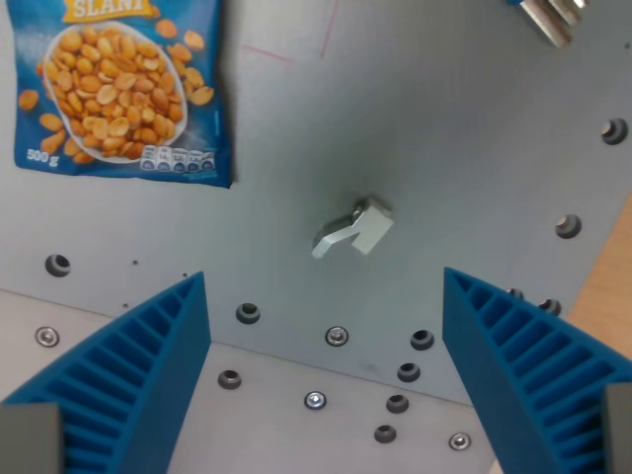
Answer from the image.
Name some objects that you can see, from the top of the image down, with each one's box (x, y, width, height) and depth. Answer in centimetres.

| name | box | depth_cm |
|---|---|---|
| blue peanut bag | [7, 0, 224, 188] | 35.4 |
| silver metal cylinder | [520, 0, 52, 47] | 36.8 |
| small metal latch | [312, 198, 81, 61] | 39.4 |

